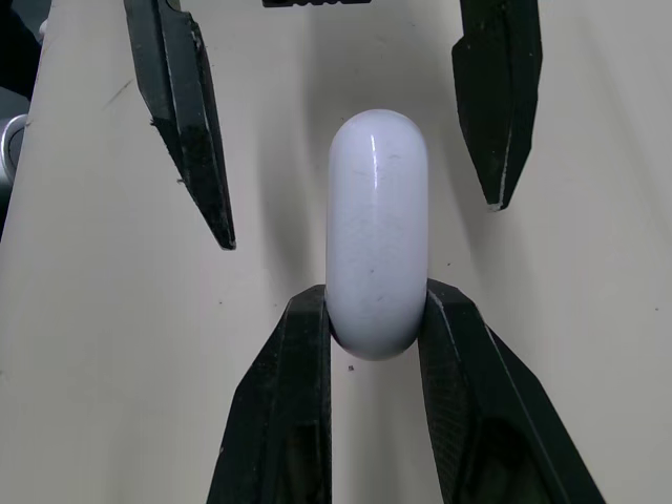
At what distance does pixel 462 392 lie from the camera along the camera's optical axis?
0.209 ft

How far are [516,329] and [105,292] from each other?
6.44 inches

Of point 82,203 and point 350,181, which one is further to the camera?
point 82,203

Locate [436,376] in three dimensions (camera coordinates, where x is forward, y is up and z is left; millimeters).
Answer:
(75, -23, -18)

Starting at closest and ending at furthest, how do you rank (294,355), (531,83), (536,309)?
(294,355) < (531,83) < (536,309)

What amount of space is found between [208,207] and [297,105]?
0.11 m

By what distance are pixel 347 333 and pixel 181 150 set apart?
0.06 metres

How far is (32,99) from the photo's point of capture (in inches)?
7.48

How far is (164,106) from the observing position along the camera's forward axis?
3.59 inches

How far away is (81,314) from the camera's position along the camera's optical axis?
16.1 centimetres

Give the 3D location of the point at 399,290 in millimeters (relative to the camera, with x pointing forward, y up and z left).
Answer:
(78, -7, -12)

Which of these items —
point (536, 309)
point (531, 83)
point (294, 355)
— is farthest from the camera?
point (536, 309)

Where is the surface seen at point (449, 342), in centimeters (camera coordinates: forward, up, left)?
(6.9, -1.5, -1.9)

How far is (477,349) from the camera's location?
67mm

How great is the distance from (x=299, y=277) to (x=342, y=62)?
10.5 centimetres

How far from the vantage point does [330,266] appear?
3.20 inches

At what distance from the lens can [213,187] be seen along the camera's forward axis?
0.315ft

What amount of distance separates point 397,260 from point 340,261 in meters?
0.01

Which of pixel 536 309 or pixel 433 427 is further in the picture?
pixel 536 309

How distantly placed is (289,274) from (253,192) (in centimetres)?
3.9

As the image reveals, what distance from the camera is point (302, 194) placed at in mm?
174

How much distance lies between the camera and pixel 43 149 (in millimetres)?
183

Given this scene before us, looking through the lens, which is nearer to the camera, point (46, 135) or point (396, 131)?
point (396, 131)
